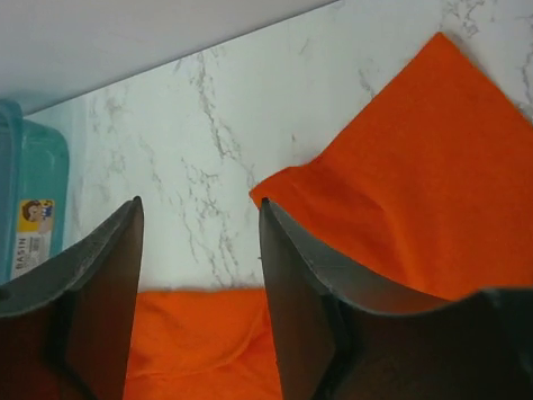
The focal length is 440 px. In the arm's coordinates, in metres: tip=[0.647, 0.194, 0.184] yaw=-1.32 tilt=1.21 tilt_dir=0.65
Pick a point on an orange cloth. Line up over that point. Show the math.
Orange cloth: at (439, 188)
Going straight down, the gripper lands at: (396, 215)
Offset right in the picture ~ 0.025 m
Offset up in the picture ~ 0.013 m
Picture right, in the arm's axes = (cos(yaw), sin(yaw)) = (cos(-1.32), sin(-1.32)) = (0.248, -0.969)
Picture up, in the arm's axes = (-sin(yaw), cos(yaw)) = (0.969, 0.248)
Move = offset right * picture right + offset up * picture up = 0.025 * (0.248, -0.969) + 0.013 * (0.969, 0.248) = (0.019, -0.021) m
New position = tip + move = (0.647, 0.194) + (0.019, -0.021) = (0.666, 0.173) m
Distance to move = sqrt(0.019**2 + (-0.021)**2) = 0.028 m
Lined up before the move (within 0.02 m)? 0.028 >= 0.02, so no
